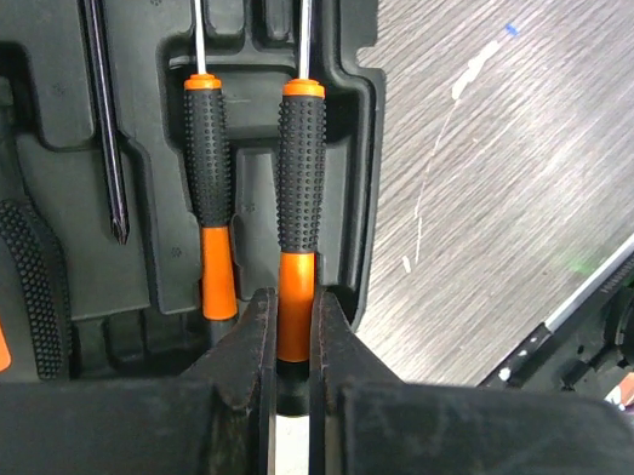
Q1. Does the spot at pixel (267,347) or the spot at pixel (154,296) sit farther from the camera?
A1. the spot at pixel (154,296)

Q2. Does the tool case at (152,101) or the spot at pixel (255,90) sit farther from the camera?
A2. the spot at pixel (255,90)

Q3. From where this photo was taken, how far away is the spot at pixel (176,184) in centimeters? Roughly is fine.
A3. 14 cm

